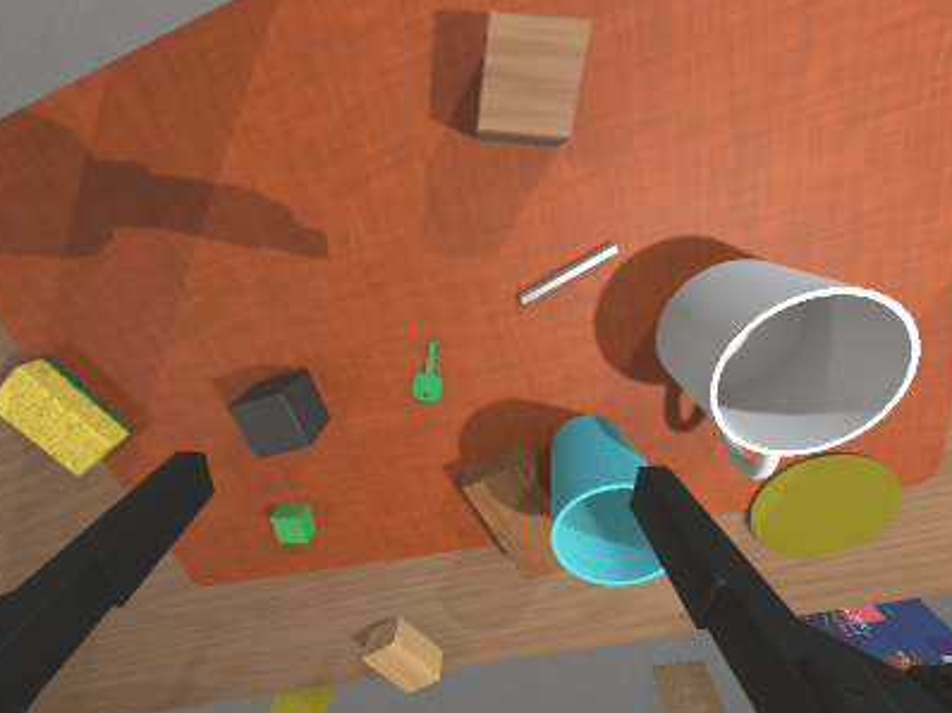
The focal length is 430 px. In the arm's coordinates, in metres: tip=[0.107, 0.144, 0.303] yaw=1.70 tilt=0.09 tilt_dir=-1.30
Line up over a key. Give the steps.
Key: at (426, 379)
Going straight down, the gripper lands at: (468, 293)
Gap right in the picture ≈ -0.029 m
Gap up in the picture ≈ -0.067 m
Picture right, in the arm's axes = (cos(yaw), sin(yaw)) = (cos(1.70), sin(1.70)) = (-0.129, 0.992)
Picture up, in the arm's axes = (-sin(yaw), cos(yaw)) = (-0.992, -0.129)
Move = gap right * picture right + gap up * picture up = -0.029 * (-0.129, 0.992) + (-0.067) * (-0.992, -0.129) = (0.070, -0.020) m
Target = tip + move = (0.107, 0.144) + (0.070, -0.020) = (0.177, 0.124) m
Length of the move = sqrt(0.070^2 + (-0.020)^2) = 0.073 m
Lined up before moving (within 0.02 m)? 0.073 >= 0.02, so no
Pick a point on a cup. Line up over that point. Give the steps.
Cup: at (603, 518)
Going straight down, the gripper lands at: (468, 293)
Gap right in the picture ≈ 0.108 m
Gap up in the picture ≈ -0.147 m
Picture right, in the arm's axes = (cos(yaw), sin(yaw)) = (cos(1.70), sin(1.70)) = (-0.129, 0.992)
Picture up, in the arm's axes = (-sin(yaw), cos(yaw)) = (-0.992, -0.129)
Move = gap right * picture right + gap up * picture up = 0.108 * (-0.129, 0.992) + (-0.147) * (-0.992, -0.129) = (0.132, 0.126) m
Target = tip + move = (0.107, 0.144) + (0.132, 0.126) = (0.239, 0.270) m
Length of the move = sqrt(0.132^2 + 0.126^2) = 0.182 m
Lined up before moving (within 0.02 m)? 0.182 >= 0.02, so no
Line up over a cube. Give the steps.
Cube: at (532, 77)
Going straight down, the gripper lands at: (468, 293)
Gap right in the picture ≈ 0.027 m
Gap up in the picture ≈ 0.114 m
Picture right, in the arm's axes = (cos(yaw), sin(yaw)) = (cos(1.70), sin(1.70)) = (-0.129, 0.992)
Picture up, in the arm's axes = (-sin(yaw), cos(yaw)) = (-0.992, -0.129)
Move = gap right * picture right + gap up * picture up = 0.027 * (-0.129, 0.992) + 0.114 * (-0.992, -0.129) = (-0.117, 0.012) m
Target = tip + move = (0.107, 0.144) + (-0.117, 0.012) = (-0.010, 0.156) m
Length of the move = sqrt((-0.117)^2 + 0.012^2) = 0.118 m
Lined up before moving (within 0.02 m)? 0.118 >= 0.02, so no
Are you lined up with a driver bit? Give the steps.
Driver bit: at (570, 273)
Going straight down, the gripper lands at: (468, 293)
Gap right in the picture ≈ 0.066 m
Gap up in the picture ≈ 0.017 m
Picture right, in the arm's axes = (cos(yaw), sin(yaw)) = (cos(1.70), sin(1.70)) = (-0.129, 0.992)
Picture up, in the arm's axes = (-sin(yaw), cos(yaw)) = (-0.992, -0.129)
Move = gap right * picture right + gap up * picture up = 0.066 * (-0.129, 0.992) + 0.017 * (-0.992, -0.129) = (-0.025, 0.063) m
Target = tip + move = (0.107, 0.144) + (-0.025, 0.063) = (0.082, 0.207) m
Length of the move = sqrt((-0.025)^2 + 0.063^2) = 0.068 m
Lined up (within 0.02 m)? 0.068 >= 0.02, so no
